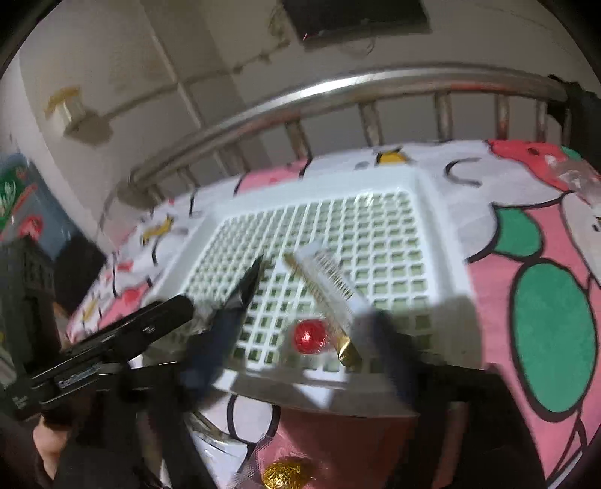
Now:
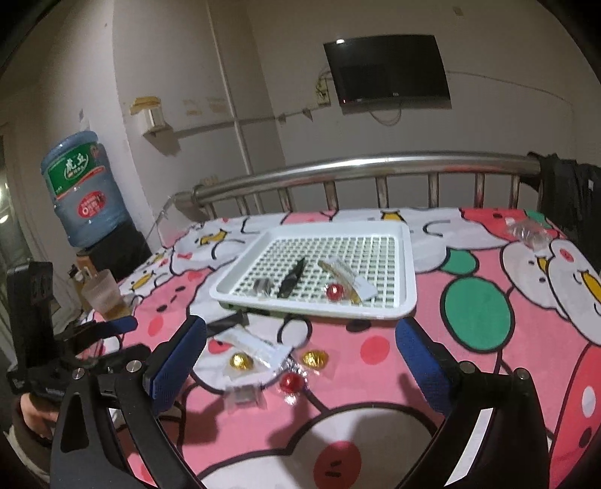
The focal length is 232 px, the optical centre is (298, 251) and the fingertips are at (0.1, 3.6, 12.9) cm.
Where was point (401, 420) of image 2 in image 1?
out of view
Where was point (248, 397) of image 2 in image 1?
out of view
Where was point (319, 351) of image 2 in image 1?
[291, 463]
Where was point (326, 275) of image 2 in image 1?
[296, 286]
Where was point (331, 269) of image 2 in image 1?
[304, 276]
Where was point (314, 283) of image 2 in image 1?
[277, 306]
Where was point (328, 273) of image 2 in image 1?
[300, 282]
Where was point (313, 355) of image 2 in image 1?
[281, 473]
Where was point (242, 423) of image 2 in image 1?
out of view
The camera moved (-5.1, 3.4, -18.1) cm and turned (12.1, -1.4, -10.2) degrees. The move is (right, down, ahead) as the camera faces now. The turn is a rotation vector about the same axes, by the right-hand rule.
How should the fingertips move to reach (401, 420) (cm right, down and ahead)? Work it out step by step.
In image 1: out of view, so can't triangulate
Depth: about 16.1 cm
Right of the camera: about 9.9 cm
Down from the camera: about 16.2 cm
From the fingertips = (right, down, depth) - fingertips = (9.9, 16.2, 16.1) - (0.1, 3.6, 12.9) = (9.8, 12.6, 3.2) cm
Between the fingers? no
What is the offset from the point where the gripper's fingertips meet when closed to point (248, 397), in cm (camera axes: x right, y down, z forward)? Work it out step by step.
In image 1: out of view, so can't triangulate
Depth: about 20.5 cm
Right of the camera: about -5.2 cm
Down from the camera: about 15.4 cm
From the fingertips = (right, down, depth) - fingertips = (-5.2, 15.4, 20.5) - (0.1, 3.6, 12.9) = (-5.3, 11.8, 7.6) cm
Between the fingers? no
